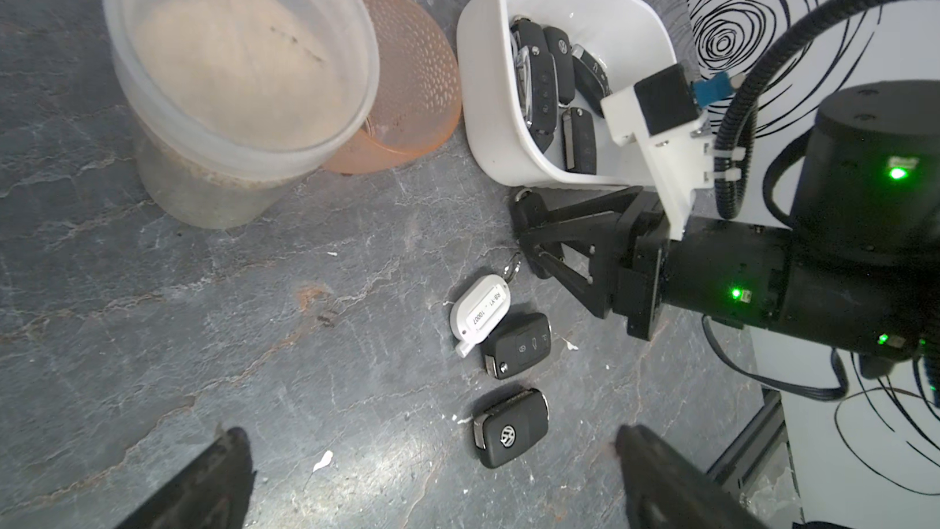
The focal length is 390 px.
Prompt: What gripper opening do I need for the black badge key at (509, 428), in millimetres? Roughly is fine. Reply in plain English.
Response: Edge to edge, the black badge key at (509, 428) spans 36 millimetres.

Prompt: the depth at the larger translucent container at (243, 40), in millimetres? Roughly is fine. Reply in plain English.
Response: The larger translucent container at (243, 40) lies at roughly 96 millimetres from the camera.

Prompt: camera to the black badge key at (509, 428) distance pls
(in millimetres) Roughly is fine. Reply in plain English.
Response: Seen from the camera, the black badge key at (509, 428) lies at a depth of 264 millimetres.

